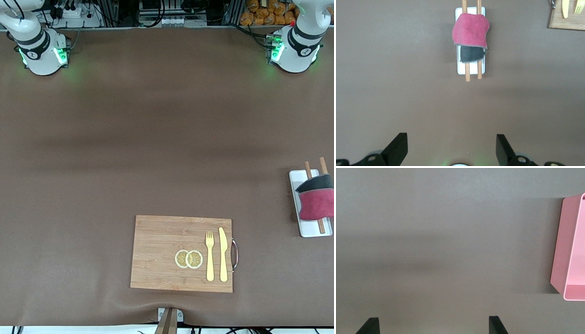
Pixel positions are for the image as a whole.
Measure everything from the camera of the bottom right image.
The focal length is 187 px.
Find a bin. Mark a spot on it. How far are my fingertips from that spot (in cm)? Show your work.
Where the fingertips would meet: pixel (434, 319), depth ≈ 16.4 cm
Bin: pixel (561, 245), depth ≈ 58.8 cm
Ahead = object depth - fingertip depth = 58.8 - 16.4 = 42.4 cm
Right of the fingertips ≈ 37.6 cm
Down from the fingertips ≈ -7.8 cm
Distance = √(ahead² + right² + down²) = √(42.4² + 37.6² + (-7.8)²) = 57.2 cm
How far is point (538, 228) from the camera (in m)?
0.617
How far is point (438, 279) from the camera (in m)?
0.670
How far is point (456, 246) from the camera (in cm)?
64.0
